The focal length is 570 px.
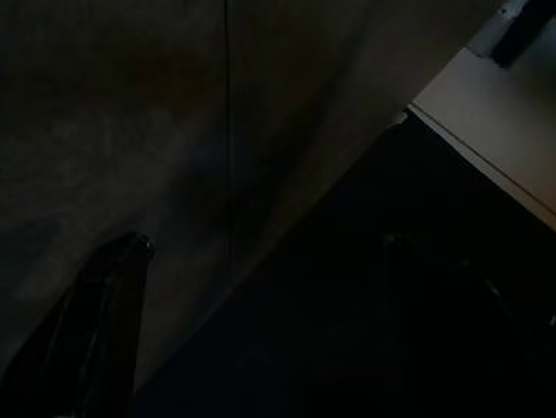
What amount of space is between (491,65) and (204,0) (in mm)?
817

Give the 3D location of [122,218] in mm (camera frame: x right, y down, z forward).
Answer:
(-78, 5, 277)

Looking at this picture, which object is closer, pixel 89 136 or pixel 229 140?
pixel 89 136

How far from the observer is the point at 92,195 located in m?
0.230

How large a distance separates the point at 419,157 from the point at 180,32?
27.63 inches

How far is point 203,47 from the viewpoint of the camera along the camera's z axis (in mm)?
219

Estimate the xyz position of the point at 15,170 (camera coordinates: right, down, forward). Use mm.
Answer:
(-84, -12, 173)

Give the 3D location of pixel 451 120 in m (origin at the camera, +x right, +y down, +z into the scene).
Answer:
(0.262, -0.137, 0.881)

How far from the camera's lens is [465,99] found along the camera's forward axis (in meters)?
0.892

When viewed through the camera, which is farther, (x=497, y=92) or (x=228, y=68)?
(x=497, y=92)

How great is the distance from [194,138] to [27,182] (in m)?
0.109

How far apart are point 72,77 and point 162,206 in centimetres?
15.2

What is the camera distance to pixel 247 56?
258 mm

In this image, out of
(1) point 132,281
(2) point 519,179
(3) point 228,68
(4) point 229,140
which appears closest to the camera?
(1) point 132,281

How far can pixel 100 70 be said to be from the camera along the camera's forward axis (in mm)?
174

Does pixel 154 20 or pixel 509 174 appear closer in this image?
pixel 154 20

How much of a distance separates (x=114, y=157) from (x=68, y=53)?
72 millimetres

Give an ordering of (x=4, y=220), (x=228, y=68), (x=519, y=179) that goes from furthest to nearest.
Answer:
(x=519, y=179), (x=228, y=68), (x=4, y=220)

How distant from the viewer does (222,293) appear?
716 mm

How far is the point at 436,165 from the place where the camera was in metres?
0.856

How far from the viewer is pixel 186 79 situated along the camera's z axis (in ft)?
0.741

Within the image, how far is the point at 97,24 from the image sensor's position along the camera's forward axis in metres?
0.157

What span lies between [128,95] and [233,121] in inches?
4.33
